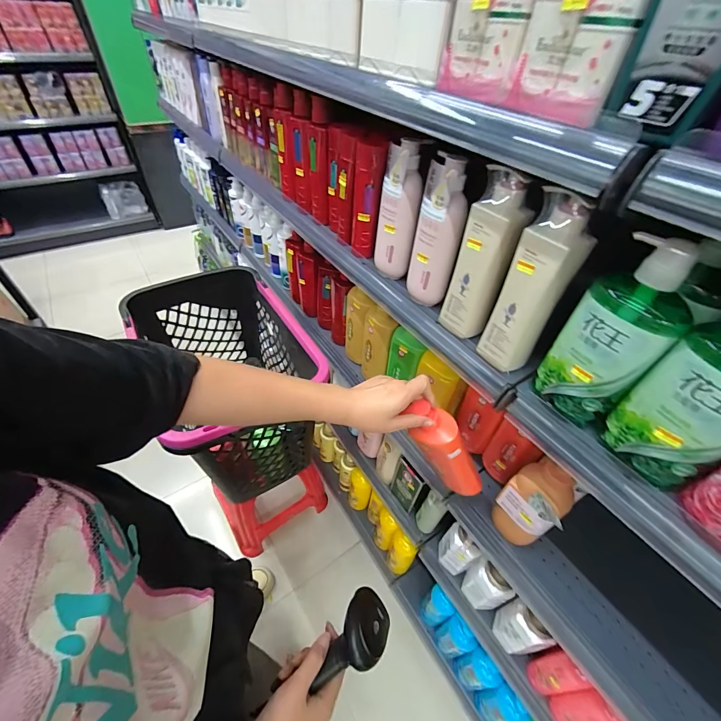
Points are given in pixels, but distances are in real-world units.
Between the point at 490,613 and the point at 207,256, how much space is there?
2.050 meters

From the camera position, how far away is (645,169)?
26.4cm

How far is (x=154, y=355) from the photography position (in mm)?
365

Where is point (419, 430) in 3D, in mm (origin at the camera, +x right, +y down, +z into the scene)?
(90, 107, 524)

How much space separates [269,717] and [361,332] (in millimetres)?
657

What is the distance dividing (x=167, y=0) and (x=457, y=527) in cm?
168.3

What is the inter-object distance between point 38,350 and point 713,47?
20.20 inches

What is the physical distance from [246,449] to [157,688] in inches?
21.26

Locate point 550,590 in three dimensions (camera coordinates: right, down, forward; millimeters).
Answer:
(330, 399, 598)

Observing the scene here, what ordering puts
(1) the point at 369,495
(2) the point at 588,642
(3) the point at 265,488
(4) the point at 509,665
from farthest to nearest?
1. (1) the point at 369,495
2. (3) the point at 265,488
3. (4) the point at 509,665
4. (2) the point at 588,642

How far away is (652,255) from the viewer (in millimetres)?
318

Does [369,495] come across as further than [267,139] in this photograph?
Yes

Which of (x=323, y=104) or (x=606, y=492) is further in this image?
(x=323, y=104)

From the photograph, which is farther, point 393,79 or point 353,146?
point 353,146

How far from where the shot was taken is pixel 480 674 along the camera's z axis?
0.846 metres

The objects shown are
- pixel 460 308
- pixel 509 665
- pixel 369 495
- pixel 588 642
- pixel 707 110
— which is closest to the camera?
pixel 707 110

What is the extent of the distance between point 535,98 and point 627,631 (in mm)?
761

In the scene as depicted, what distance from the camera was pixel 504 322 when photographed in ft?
1.469

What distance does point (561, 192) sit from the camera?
36.8 cm

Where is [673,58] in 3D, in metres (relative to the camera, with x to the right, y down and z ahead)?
(0.217, -0.209, 0.238)

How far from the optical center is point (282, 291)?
1148 mm

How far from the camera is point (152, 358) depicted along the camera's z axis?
0.356 metres

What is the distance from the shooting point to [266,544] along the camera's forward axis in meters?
1.335
